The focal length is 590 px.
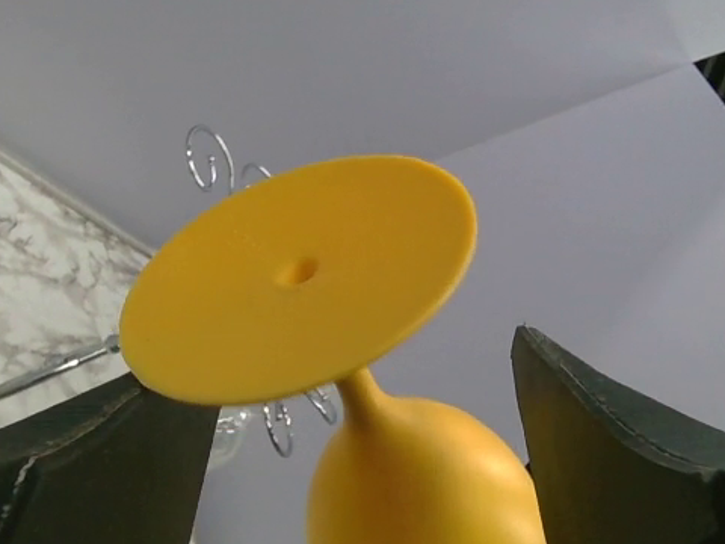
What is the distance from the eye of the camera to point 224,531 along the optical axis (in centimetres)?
85.8

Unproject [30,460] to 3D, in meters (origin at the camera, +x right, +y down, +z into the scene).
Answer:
(-0.040, 0.023, 0.073)

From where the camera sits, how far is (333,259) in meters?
0.114

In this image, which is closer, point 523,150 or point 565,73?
point 565,73

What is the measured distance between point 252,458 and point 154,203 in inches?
16.25

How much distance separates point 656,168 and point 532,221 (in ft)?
0.657

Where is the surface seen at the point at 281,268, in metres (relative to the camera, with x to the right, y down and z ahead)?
(-0.016, -0.001, 0.117)

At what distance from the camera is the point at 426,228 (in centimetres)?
11.1

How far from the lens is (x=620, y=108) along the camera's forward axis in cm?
91.6

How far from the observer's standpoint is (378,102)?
0.831 m

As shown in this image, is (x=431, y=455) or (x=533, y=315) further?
(x=533, y=315)

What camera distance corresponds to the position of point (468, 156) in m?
0.966

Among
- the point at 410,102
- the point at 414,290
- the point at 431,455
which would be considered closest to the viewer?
the point at 414,290

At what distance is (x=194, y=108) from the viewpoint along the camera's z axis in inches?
30.07

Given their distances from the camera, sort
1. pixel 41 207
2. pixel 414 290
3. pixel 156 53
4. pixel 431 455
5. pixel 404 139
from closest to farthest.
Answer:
1. pixel 414 290
2. pixel 431 455
3. pixel 156 53
4. pixel 41 207
5. pixel 404 139

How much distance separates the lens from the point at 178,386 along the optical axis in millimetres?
101

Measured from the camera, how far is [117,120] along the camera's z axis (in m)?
0.751

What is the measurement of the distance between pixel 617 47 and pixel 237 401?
0.909m

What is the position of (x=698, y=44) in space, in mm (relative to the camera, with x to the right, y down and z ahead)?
(519, -352, 875)

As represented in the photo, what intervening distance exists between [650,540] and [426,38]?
29.62 inches

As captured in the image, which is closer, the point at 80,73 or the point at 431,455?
the point at 431,455

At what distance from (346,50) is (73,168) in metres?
0.401

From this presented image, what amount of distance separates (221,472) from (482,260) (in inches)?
19.79
